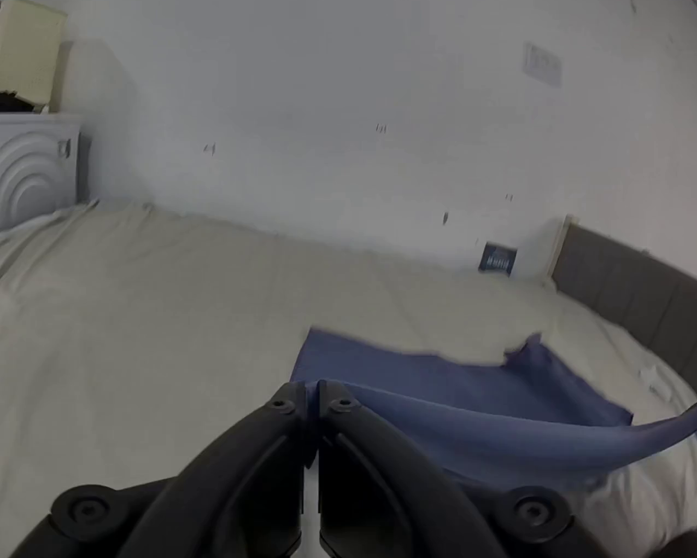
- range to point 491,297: 94 centimetres
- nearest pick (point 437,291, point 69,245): Point 69,245
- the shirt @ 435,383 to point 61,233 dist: 93 centimetres
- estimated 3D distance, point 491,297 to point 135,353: 94 centimetres
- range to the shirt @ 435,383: 49 centimetres
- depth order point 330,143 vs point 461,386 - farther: Point 330,143
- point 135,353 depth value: 36 centimetres
